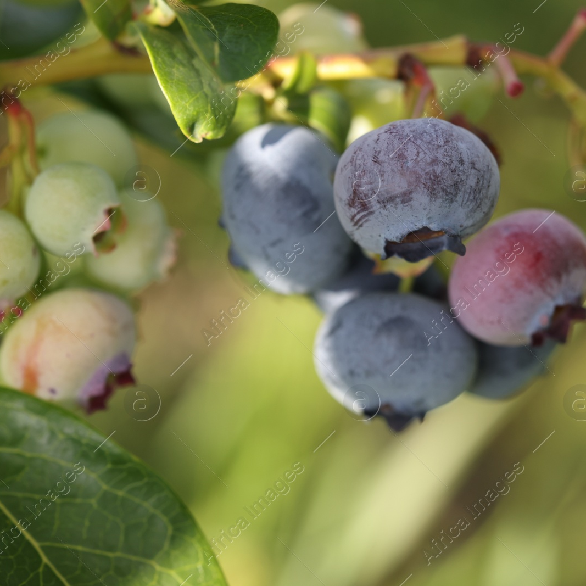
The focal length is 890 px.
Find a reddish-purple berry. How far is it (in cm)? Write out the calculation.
Pixel: (416, 189)
Edges: (335, 203), (498, 173)
Size in the image = √((498 − 335)² + (203 − 173)²) = 166 px
Real size ≈ 1.3 cm
Distance from the camera = focal length × real size / size in the image = 890 × 1.3 / 166 = 7.0 cm
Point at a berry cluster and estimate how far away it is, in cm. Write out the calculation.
Pixel: (392, 257)
Edges: (227, 157), (553, 347)
Size in the image = √((553 − 227)² + (347 − 157)²) = 377 px
Real size ≈ 3.5 cm
Distance from the camera = focal length × real size / size in the image = 890 × 3.5 / 377 = 8.3 cm
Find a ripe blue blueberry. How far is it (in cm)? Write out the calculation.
Pixel: (283, 208)
Edges: (262, 126), (304, 293)
Size in the image = √((304 − 262)² + (293 − 126)²) = 172 px
Real size ≈ 1.6 cm
Distance from the camera = focal length × real size / size in the image = 890 × 1.6 / 172 = 8.3 cm
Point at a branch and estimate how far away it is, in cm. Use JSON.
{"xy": [338, 67], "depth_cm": 8.7}
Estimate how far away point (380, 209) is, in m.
0.07
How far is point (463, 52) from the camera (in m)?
0.09
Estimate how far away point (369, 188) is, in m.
0.07
